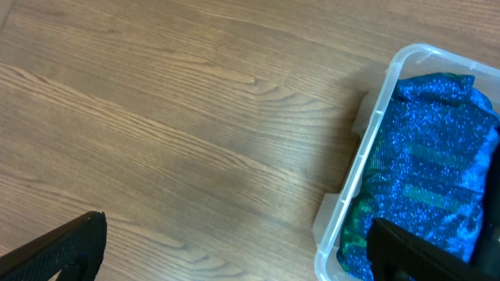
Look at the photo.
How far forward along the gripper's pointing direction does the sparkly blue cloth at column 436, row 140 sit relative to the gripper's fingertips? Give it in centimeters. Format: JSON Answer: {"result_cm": 18.4}
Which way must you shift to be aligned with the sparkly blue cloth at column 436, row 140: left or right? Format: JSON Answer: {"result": "right"}
